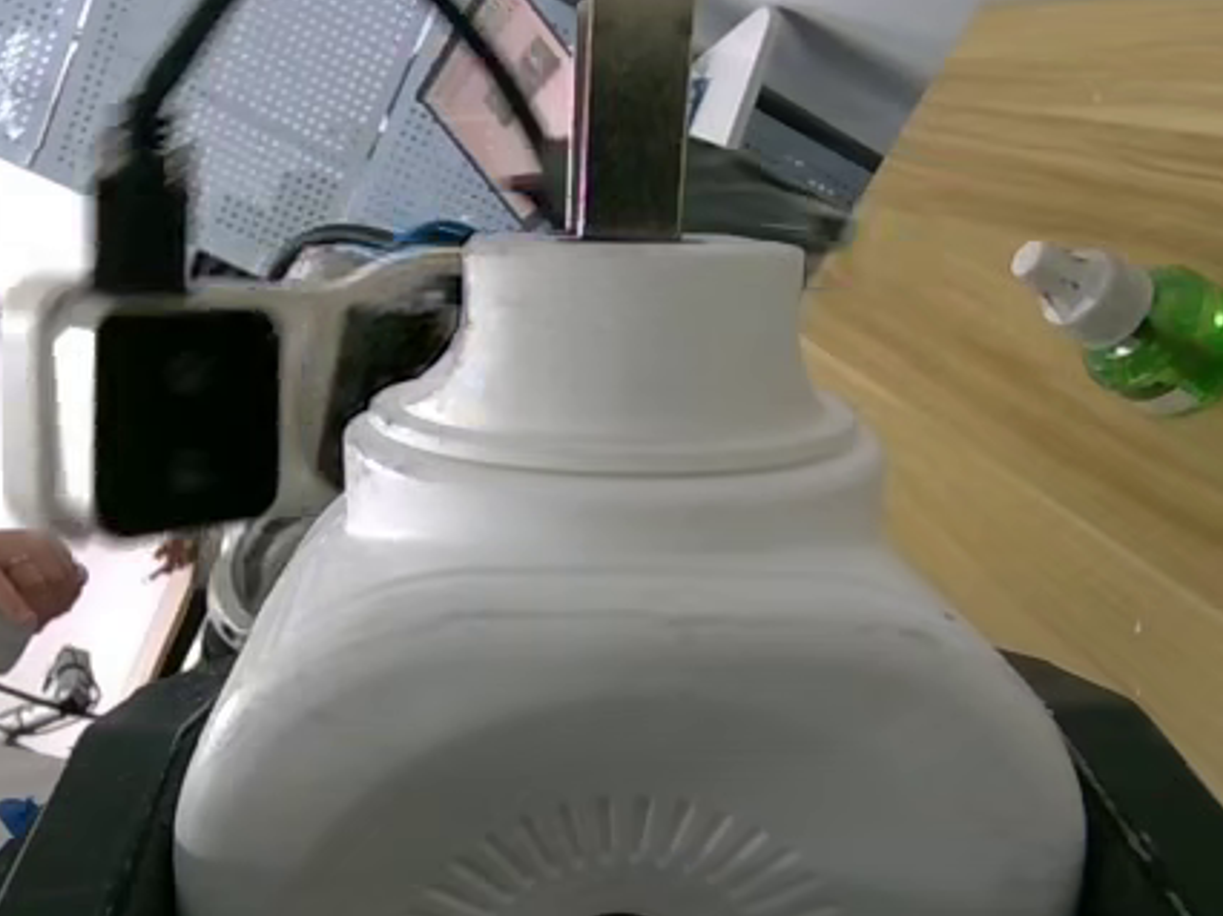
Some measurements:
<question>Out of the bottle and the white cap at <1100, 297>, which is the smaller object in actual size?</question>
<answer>The white cap</answer>
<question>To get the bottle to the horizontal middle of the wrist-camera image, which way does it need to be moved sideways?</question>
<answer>Left</answer>
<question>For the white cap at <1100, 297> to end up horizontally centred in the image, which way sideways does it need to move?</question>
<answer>Left</answer>
